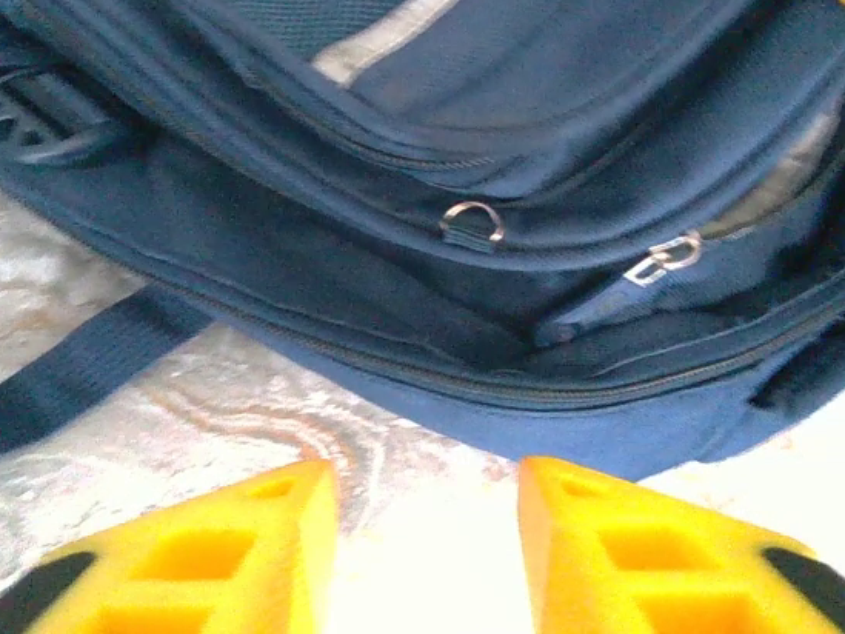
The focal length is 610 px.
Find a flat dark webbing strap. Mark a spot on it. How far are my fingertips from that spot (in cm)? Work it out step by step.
Where the fingertips would meet: at (424, 492), depth ~ 9.3 cm
Flat dark webbing strap: at (54, 380), depth ~ 19.4 cm
Forward = object depth - fingertip depth = 19.4 - 9.3 = 10.1 cm
Right of the fingertips ~ -11.8 cm
Down from the fingertips ~ 0.2 cm
Distance = sqrt(forward**2 + right**2 + down**2) = sqrt(10.1**2 + (-11.8)**2 + 0.2**2) = 15.5 cm
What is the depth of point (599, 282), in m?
0.156
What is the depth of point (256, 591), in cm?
5.7
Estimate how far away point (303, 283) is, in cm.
16.4
